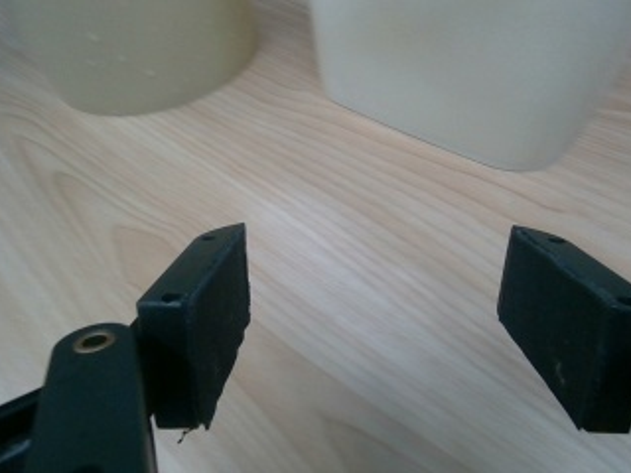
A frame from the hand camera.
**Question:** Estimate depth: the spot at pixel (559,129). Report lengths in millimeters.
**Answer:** In this image, the depth of the spot at pixel (559,129) is roughly 177 millimeters.

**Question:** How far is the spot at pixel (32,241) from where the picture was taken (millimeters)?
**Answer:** The spot at pixel (32,241) has a depth from the camera of 197 millimeters.

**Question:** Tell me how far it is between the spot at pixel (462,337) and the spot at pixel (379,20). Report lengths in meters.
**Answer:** The estimated distance from the spot at pixel (379,20) to the spot at pixel (462,337) is 0.137 meters.

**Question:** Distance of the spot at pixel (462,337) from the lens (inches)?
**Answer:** Relative to the camera, the spot at pixel (462,337) sits at a depth of 5.8 inches.

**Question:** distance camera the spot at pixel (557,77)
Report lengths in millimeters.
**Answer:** The spot at pixel (557,77) is at a depth of 156 millimeters.

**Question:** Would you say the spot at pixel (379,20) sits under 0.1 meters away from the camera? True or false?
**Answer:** false

